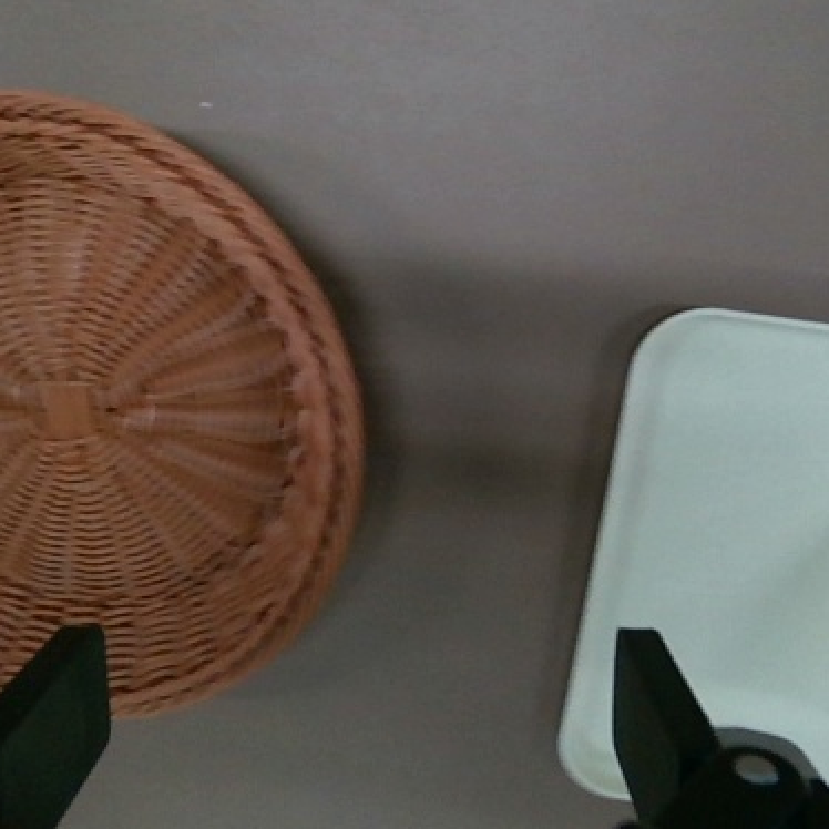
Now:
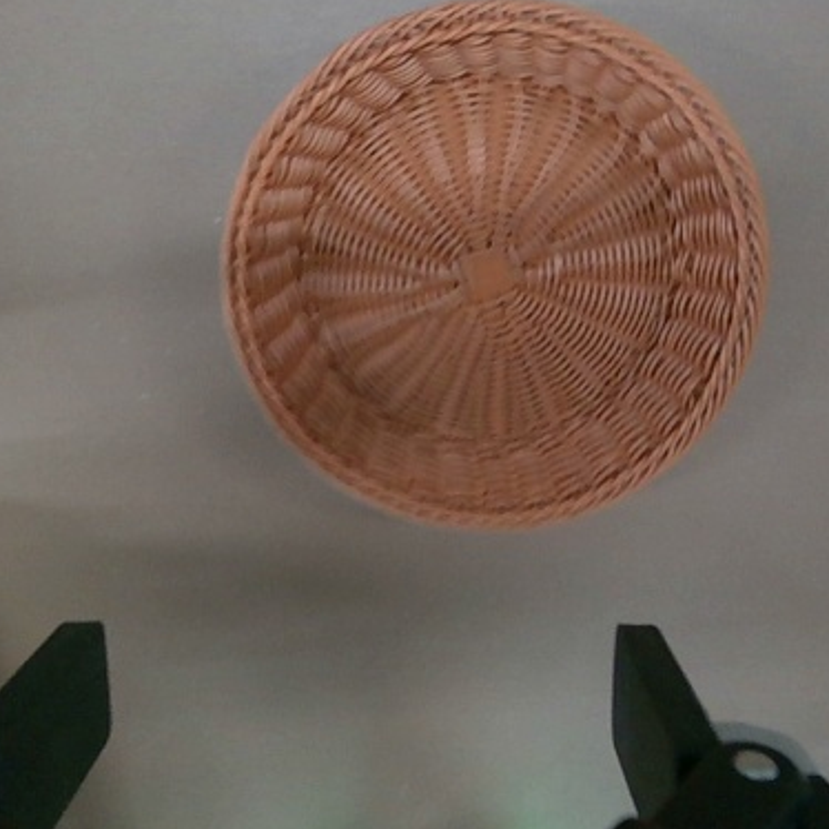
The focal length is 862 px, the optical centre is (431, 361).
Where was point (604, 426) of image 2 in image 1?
[183, 617]
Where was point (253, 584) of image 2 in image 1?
out of view
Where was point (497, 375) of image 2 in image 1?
[72, 526]
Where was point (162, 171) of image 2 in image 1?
out of view
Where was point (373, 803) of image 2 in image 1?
out of view
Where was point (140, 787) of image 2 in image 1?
out of view
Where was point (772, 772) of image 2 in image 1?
on the gripper
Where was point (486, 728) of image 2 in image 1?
out of view
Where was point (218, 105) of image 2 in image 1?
out of view
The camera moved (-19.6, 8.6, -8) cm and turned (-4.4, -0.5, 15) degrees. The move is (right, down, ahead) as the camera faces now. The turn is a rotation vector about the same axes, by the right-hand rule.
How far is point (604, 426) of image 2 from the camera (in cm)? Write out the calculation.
Same point in image 1: (183, 617)
Lens distortion: small
Without the rotation = (183, 617) rotated by (4.4, 0.5, -15) degrees = (261, 599)
Shift in x = 261 − 604 = -343 px
Pixels from centre = 261 − 431 = -170 px
Depth = (focal length × move right − pixels from centre × move ahead) ÷ shift = (862 × (-19.6) − (-170) × (-8)) ÷ (-343) = (-16895.2 − 1360) ÷ (-343) = -18255.2 ÷ (-343) = 53.2 cm
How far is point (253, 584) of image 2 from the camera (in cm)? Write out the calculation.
Same point in image 1: out of view, so can't triangulate
Estimated depth ≈ 59.1 cm
